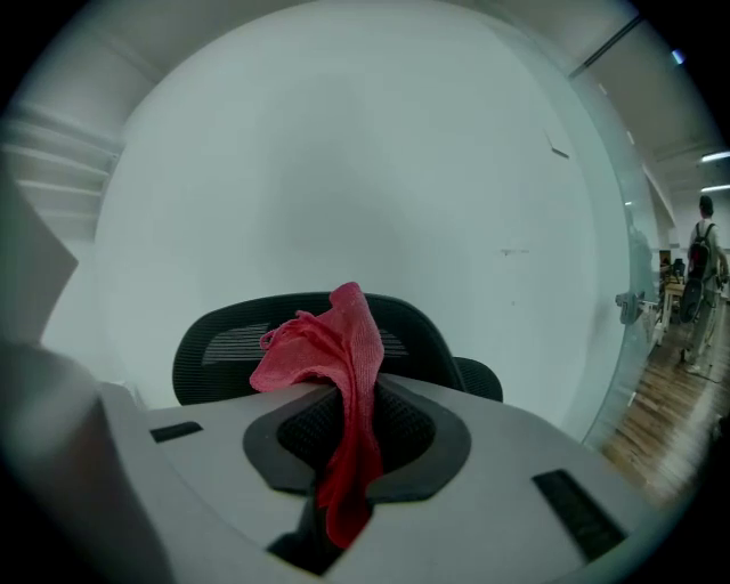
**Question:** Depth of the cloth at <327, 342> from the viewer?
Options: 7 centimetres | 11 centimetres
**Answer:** 11 centimetres

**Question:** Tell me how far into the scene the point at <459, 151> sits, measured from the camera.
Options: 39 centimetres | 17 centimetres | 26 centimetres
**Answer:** 26 centimetres

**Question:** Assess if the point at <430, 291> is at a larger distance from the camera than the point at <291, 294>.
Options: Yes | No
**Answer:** Yes

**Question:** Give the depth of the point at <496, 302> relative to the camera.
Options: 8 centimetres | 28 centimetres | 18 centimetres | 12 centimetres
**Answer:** 28 centimetres

